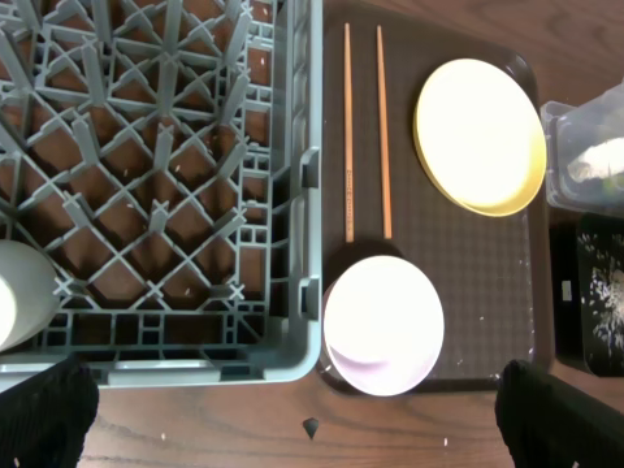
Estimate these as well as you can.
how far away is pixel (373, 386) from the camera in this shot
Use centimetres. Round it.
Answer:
37 cm
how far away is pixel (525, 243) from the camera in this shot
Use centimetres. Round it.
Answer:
51 cm
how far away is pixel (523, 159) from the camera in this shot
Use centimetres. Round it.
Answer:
52 cm
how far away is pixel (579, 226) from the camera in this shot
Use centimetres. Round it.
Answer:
50 cm
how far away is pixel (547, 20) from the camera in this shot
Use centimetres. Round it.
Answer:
59 cm
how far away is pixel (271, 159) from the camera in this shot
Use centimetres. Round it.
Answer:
38 cm
